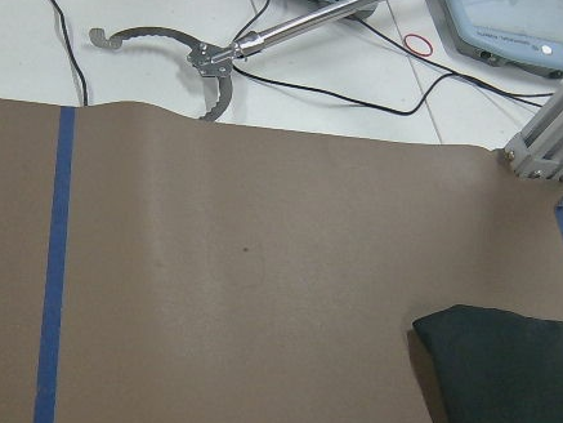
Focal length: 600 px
Input: How far into the scene is the spot at [93, 334], counting from the camera?
Output: Approximately 33.3 cm.
Input: how far away is the spot at [255, 151] from the camera in this shot
Output: I'd estimate 45.9 cm.
Input: camera distance: the spot at [264, 366] less than the spot at [53, 61]? (yes/no)
Output: yes
Input: From the viewpoint of this shot, is the spot at [38, 61] under 110 cm away? (yes/no)
Output: yes
Input: Check if the spot at [269, 417] is closer to camera than the spot at [52, 39]. (yes/no)
Output: yes
